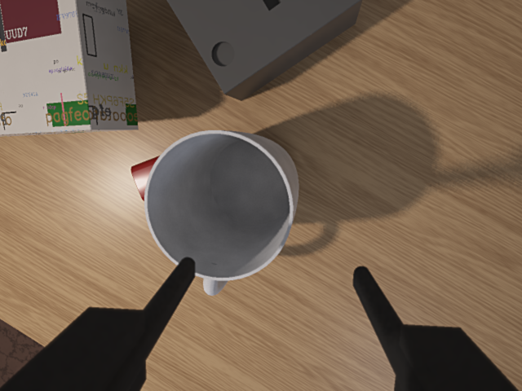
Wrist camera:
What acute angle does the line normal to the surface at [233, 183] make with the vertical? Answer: 0 deg
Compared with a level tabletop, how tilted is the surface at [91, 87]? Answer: 79 deg
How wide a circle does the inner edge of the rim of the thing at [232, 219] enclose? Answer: 8.6 cm
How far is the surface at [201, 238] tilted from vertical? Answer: 2 deg
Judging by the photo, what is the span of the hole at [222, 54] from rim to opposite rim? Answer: 1.7 cm
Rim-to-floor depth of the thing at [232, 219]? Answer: 11.1 cm
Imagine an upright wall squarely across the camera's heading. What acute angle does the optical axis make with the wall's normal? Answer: 76 deg
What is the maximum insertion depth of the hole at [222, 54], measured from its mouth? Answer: 0.4 cm
